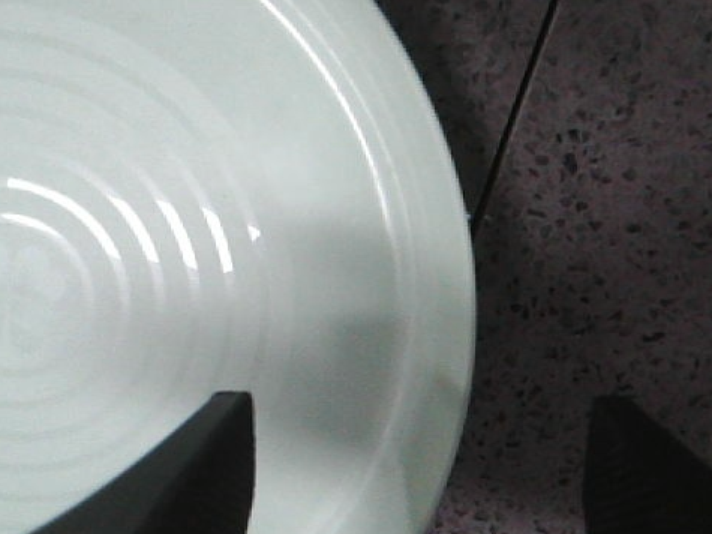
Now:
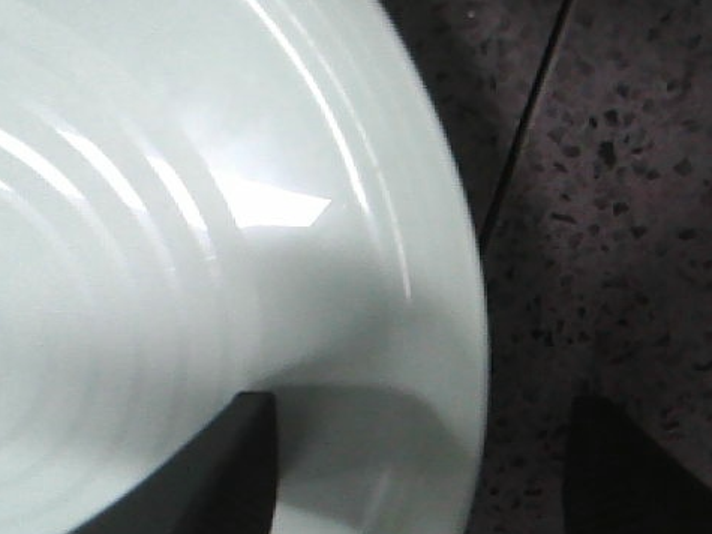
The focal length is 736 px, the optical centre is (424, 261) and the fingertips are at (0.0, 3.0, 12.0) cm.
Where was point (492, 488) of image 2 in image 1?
[479, 440]
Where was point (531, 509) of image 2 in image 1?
[511, 458]
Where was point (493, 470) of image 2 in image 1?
[480, 424]
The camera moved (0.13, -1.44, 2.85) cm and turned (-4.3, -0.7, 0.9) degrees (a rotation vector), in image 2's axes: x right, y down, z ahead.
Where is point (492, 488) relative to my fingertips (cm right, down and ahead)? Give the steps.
Match in image 1: (479, 440)
Lens distortion: small
Corrected for the turn = (479, 440) rotated by (4.3, 0.7, -0.9) degrees = (489, 382)
Parallax in y = 382 - 488 = -106 px
Pixels from centre = 382 - 261 = 121 px
Depth = (focal length × move down - pixels from centre × move ahead) / parallax = (736 × (-1.44) - 121 × 2.85) / (-106) = (-1059.84 - 344.85) / (-106) = -1404.69 / (-106) = 13.3 cm
Right of the camera = (x - centre x) × depth / focal length = (492 - 424) × 13.3 / 736 = 1.2 cm
Down from the camera = (y - centre y) × depth / focal length = (488 - 261) × 13.3 / 736 = 4.1 cm
Offset = (right, down, depth) - fingertips = (1.2, 4.1, 13.3) - (0.0, 3.0, 12.0) = (1.2, 1.1, 1.3) cm
If I closed now, would that point be between the fingertips? maybe
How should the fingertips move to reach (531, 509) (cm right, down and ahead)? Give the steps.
Match in image 1: (511, 458)
Lens distortion: small
Corrected for the turn = (511, 458) rotated by (4.3, 0.7, -0.9) degrees = (521, 399)
Parallax in y = 399 - 509 = -110 px
Pixels from centre = 399 - 261 = 138 px
Depth = (focal length × move down - pixels from centre × move ahead) / parallax = (736 × (-1.44) - 138 × 2.85) / (-110) = (-1059.84 - 393.3) / (-110) = -1453.14 / (-110) = 13.2 cm
Right of the camera = (x - centre x) × depth / focal length = (531 - 424) × 13.2 / 736 = 1.9 cm
Down from the camera = (y - centre y) × depth / focal length = (509 - 261) × 13.2 / 736 = 4.4 cm
Offset = (right, down, depth) - fingertips = (1.9, 4.4, 13.2) - (0.0, 3.0, 12.0) = (1.9, 1.4, 1.2) cm
If I closed now, would that point be between the fingertips? maybe
